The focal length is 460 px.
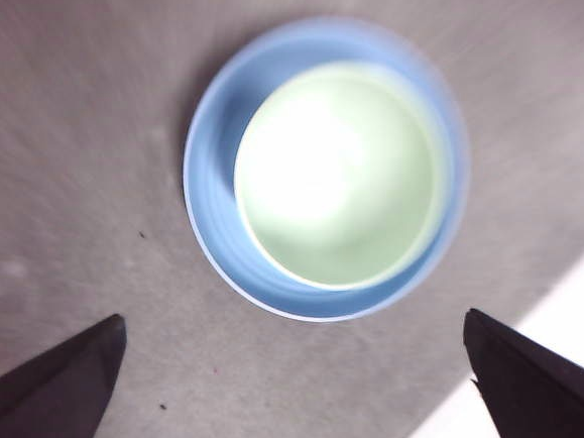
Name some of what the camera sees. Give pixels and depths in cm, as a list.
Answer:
- bowl [337,173]: 34.7 cm
- plate [215,173]: 32.4 cm

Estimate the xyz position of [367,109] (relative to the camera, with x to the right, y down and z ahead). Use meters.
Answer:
(0.053, -0.076, 0.318)

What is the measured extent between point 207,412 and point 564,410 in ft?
0.99

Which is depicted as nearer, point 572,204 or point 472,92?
point 472,92

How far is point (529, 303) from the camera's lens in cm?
39.4

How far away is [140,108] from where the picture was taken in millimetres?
319

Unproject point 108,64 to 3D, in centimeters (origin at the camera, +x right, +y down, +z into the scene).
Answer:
(-12.4, -10.5, 31.3)

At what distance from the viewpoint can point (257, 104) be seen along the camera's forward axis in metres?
0.33

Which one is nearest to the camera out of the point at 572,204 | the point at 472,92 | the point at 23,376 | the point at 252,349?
the point at 23,376

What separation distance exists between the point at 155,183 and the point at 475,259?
0.26 m

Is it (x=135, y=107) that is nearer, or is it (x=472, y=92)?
(x=135, y=107)

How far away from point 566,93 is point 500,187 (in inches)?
3.94

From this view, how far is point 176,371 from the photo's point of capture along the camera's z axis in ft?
1.10

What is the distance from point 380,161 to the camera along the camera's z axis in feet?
1.10

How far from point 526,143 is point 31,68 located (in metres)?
0.38

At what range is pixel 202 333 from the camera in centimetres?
33.8

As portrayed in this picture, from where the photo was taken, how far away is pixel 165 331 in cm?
33.2

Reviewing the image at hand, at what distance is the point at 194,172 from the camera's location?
1.023ft
